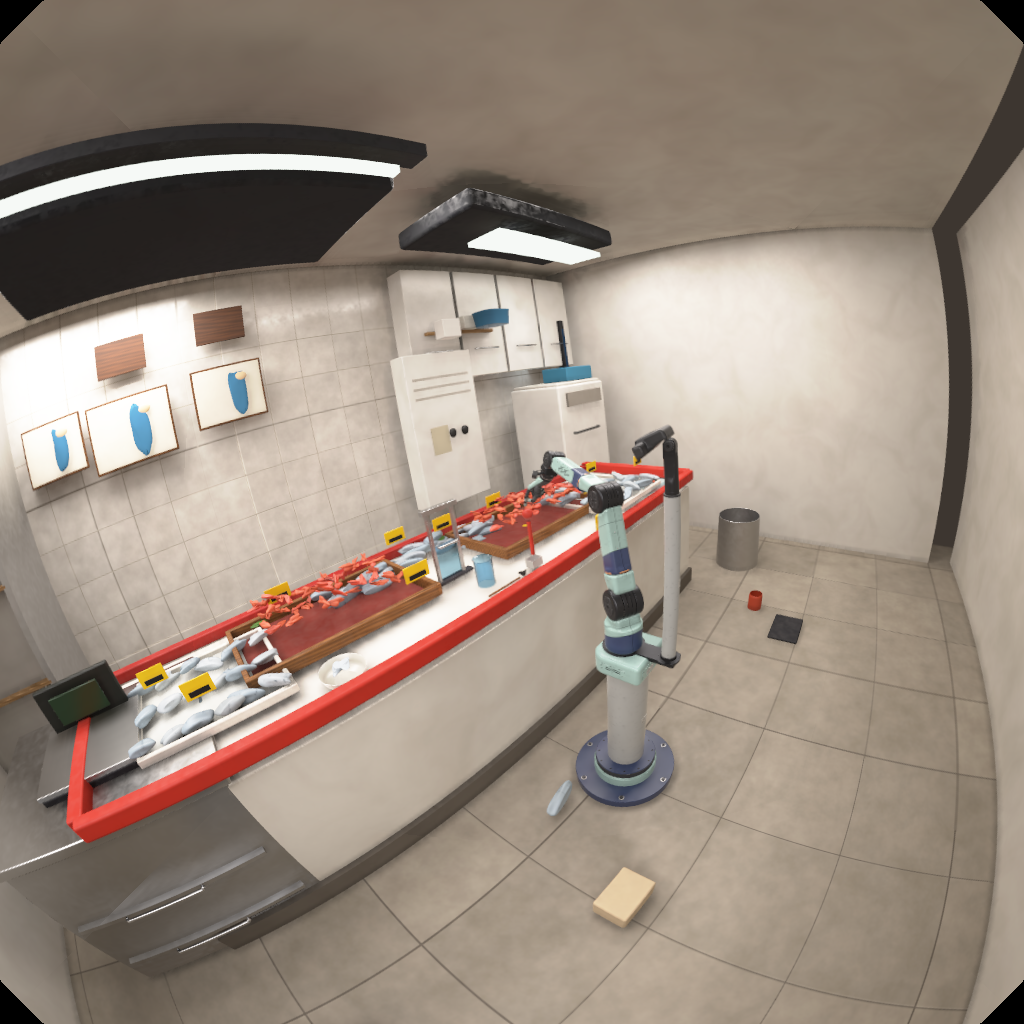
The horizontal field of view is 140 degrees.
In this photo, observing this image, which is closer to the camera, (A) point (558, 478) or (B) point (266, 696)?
(B) point (266, 696)

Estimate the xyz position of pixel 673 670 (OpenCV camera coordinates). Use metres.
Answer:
(0.996, 0.978, 2.324)

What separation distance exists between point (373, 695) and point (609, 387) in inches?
163.33

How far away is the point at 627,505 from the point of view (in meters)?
2.589

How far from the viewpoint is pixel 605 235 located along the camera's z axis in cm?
251.8

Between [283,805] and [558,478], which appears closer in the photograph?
[283,805]

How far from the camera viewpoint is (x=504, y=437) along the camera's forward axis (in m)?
4.385

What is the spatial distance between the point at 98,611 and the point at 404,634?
2409 millimetres

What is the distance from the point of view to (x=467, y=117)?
3.934ft

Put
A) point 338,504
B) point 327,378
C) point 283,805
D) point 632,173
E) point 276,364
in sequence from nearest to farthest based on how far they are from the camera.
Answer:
point 283,805 → point 632,173 → point 276,364 → point 327,378 → point 338,504

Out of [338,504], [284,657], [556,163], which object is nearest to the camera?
[284,657]

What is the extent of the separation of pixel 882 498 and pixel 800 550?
97.8 centimetres

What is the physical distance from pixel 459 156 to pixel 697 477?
12.092 feet

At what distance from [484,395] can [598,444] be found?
1266mm

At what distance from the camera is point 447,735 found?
155.1 centimetres

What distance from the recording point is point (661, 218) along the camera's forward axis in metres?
2.621

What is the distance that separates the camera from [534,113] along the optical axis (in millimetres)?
1215

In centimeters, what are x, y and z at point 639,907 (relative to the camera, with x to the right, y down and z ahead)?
(46.3, 143.6, 98.3)

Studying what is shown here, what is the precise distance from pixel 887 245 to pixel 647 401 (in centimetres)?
302.4

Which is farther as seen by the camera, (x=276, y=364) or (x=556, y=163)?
(x=276, y=364)

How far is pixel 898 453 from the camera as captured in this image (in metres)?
2.540

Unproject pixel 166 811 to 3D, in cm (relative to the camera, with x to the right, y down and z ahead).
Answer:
(-103.5, 89.7, 70.9)

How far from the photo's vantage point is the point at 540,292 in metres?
4.101
